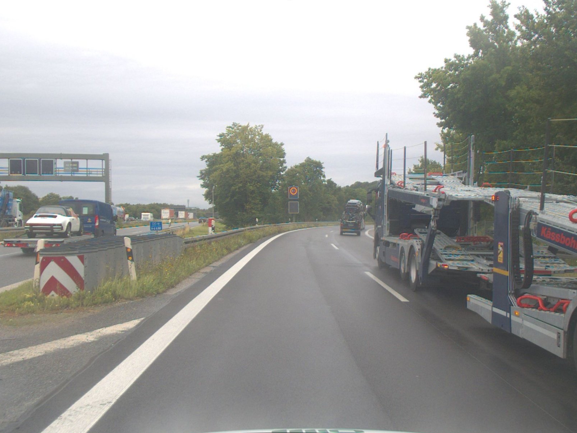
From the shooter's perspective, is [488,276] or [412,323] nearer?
[412,323]

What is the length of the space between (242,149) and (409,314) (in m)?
43.6

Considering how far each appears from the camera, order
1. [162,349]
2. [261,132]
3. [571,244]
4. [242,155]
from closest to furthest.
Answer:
[571,244], [162,349], [261,132], [242,155]

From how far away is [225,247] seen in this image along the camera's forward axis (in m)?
23.4

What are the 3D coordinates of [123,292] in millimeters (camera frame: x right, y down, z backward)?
(-2939, 1294, -10378)

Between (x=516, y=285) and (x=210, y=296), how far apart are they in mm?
5765

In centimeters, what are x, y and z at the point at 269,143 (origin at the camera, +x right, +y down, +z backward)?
(-174, -624, -5199)

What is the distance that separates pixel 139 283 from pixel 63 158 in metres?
64.8

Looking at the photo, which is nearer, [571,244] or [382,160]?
[571,244]

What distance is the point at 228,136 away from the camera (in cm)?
5022

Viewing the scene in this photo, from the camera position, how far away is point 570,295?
5.89 meters

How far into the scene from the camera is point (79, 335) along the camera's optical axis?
24.6ft

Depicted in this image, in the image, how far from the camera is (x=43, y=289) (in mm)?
9773

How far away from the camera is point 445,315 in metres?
9.83

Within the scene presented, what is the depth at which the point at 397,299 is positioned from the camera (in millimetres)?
10991

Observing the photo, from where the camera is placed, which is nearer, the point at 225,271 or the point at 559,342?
the point at 559,342

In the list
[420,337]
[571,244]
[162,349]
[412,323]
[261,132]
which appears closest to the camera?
[571,244]

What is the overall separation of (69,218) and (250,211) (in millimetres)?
28560

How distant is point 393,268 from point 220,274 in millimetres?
5000

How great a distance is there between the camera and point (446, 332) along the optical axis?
317 inches

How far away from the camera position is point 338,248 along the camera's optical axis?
101 ft

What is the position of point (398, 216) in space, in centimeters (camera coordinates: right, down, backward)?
(313, 0, -1655)

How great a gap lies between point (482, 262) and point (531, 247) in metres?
3.39
